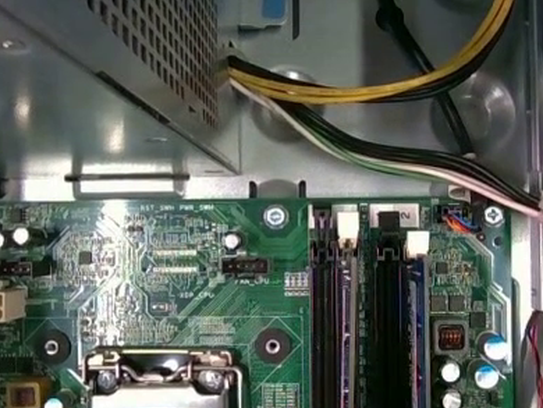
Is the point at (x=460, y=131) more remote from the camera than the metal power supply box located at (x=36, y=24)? yep
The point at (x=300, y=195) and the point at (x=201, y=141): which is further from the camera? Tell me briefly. The farther one is the point at (x=300, y=195).
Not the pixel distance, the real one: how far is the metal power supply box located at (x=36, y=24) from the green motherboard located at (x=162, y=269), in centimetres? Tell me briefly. roughly 13.7 centimeters
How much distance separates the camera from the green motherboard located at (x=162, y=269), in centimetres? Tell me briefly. I'd estimate 18.9 centimeters.
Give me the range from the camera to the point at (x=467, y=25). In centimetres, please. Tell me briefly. It's 19.4 centimeters away.
